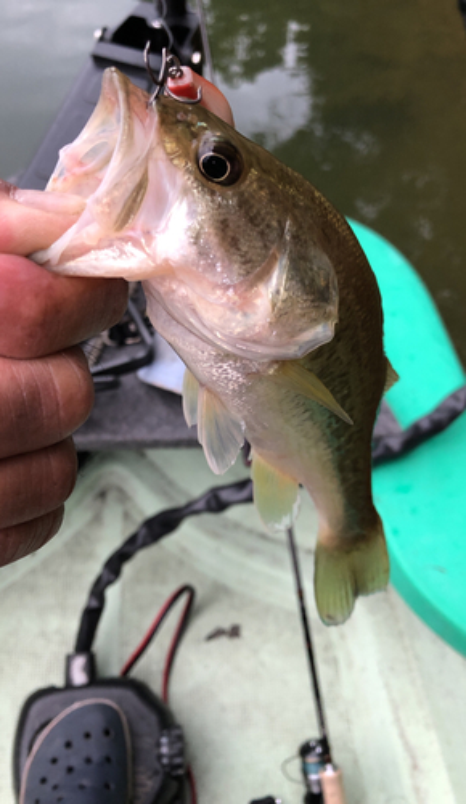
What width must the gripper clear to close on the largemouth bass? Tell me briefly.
Probably around 2.9 in.
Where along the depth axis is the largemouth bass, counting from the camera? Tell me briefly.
8.9 in, roughly.
